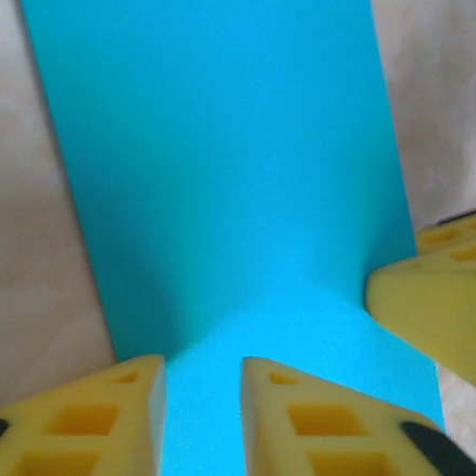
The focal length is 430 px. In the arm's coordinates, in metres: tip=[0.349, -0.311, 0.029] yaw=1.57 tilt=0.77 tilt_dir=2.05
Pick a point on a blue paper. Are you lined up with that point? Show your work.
Blue paper: pixel (214, 87)
Going straight down, the gripper lands at: (177, 363)
Error right in the image: about 0.010 m
Error up in the image: about 0.064 m
Image right, in the arm's axes = (cos(yaw), sin(yaw)) = (cos(1.57), sin(1.57)) = (0.001, 1.000)
Image up, in the arm's axes = (-sin(yaw), cos(yaw)) = (-1.000, 0.001)
Move = error right * image right + error up * image up = 0.010 * (0.001, 1.000) + 0.064 * (-1.000, 0.001) = (-0.064, 0.010) m
Target = tip + move = (0.349, -0.311) + (-0.064, 0.010) = (0.285, -0.301) m
Length of the move = sqrt((-0.064)^2 + 0.010^2) = 0.065 m
Lined up (within 0.02 m)? 0.065 >= 0.02, so no
